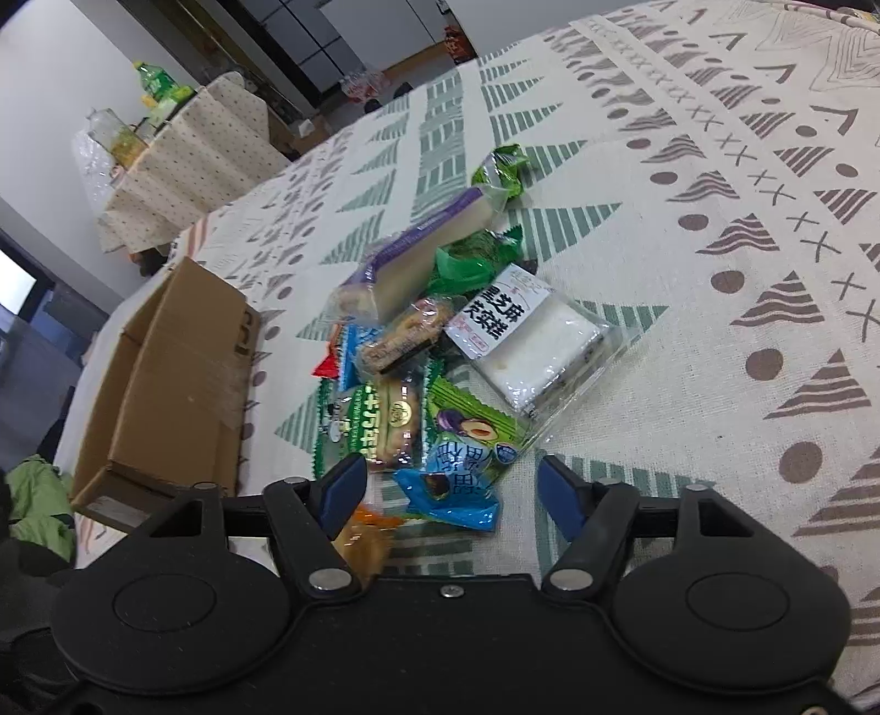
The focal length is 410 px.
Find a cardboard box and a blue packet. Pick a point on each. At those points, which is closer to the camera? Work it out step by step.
Cardboard box: at (163, 430), depth ≈ 21.2 cm
Blue packet: at (454, 493), depth ≈ 15.9 cm
Compare the depths: 15.9 < 21.2
Closer to the camera: blue packet
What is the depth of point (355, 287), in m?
0.21
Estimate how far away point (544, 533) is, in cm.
14.8
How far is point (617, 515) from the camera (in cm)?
7.7
